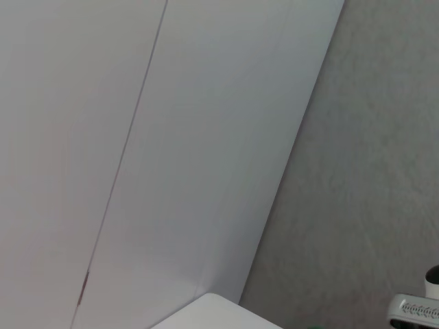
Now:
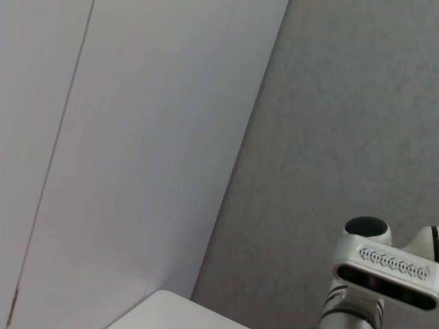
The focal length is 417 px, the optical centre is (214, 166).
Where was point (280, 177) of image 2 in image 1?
[329, 190]
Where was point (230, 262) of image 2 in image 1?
[277, 273]
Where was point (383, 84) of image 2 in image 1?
[434, 98]
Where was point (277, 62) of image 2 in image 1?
[326, 77]
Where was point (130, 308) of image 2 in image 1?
[181, 307]
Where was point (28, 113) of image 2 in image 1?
[105, 116]
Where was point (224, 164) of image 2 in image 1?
[272, 175]
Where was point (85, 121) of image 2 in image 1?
[150, 126]
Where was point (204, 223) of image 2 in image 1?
[251, 232]
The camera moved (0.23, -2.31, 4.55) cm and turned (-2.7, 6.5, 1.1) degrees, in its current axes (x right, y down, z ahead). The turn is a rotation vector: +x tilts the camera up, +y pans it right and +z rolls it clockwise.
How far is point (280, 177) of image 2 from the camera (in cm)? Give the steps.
Same point in image 1: (329, 190)
Lens distortion: small
Corrected for the turn = (329, 190) rotated by (2.7, -6.5, -1.1) degrees = (280, 168)
Shift in y = 168 - 177 = -9 px, too small to triangulate
Estimated depth: about 112.8 cm
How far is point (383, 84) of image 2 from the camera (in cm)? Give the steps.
Same point in image 1: (434, 98)
Lens distortion: small
Corrected for the turn = (434, 98) rotated by (2.7, -6.5, -1.1) degrees = (377, 78)
Shift in x = 377 - 383 = -6 px, too small to triangulate
Estimated depth: about 104.0 cm
